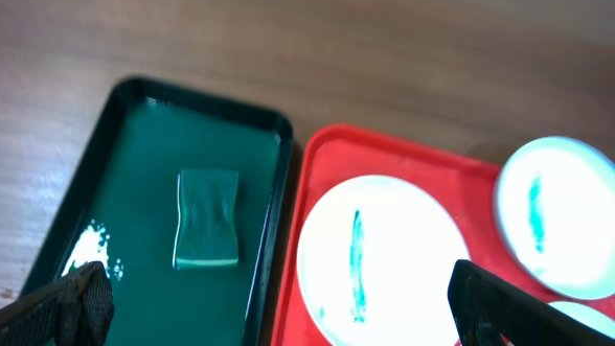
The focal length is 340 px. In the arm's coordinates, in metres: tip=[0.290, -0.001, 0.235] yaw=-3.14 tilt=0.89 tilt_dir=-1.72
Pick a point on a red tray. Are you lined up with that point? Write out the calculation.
Red tray: at (350, 152)
Spot straight below the gripper: (231, 298)
Offset right in the image ≈ 0.129 m
Offset up in the image ≈ 0.163 m
Image right, in the arm's axes = (cos(yaw), sin(yaw)) = (cos(-3.14), sin(-3.14)) = (-1.000, -0.002)
Image up, in the arm's axes = (-sin(yaw), cos(yaw)) = (0.002, -1.000)
Move = offset right · image right + offset up · image up = 0.129 · (-1.000, -0.002) + 0.163 · (0.002, -1.000) = (-0.129, -0.163) m
Target = tip + move = (0.290, -0.001) + (-0.129, -0.163) = (0.161, -0.164) m
Distance to move = √((-0.129)² + (-0.163)²) = 0.208 m
Lined up (within 0.02 m)? 0.208 ≥ 0.02, so no
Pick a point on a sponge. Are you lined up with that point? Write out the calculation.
Sponge: at (207, 241)
Spot straight below the gripper: (231, 298)
Offset right in the image ≈ -0.026 m
Offset up in the image ≈ 0.046 m
Image right, in the arm's axes = (cos(yaw), sin(yaw)) = (cos(-3.14), sin(-3.14)) = (-1.000, -0.002)
Image up, in the arm's axes = (-sin(yaw), cos(yaw)) = (0.002, -1.000)
Move = offset right · image right + offset up · image up = -0.026 · (-1.000, -0.002) + 0.046 · (0.002, -1.000) = (0.026, -0.046) m
Target = tip + move = (0.290, -0.001) + (0.026, -0.046) = (0.316, -0.047) m
Distance to move = √(0.026² + (-0.046)²) = 0.053 m
Lined up (within 0.02 m)? 0.053 ≥ 0.02, so no
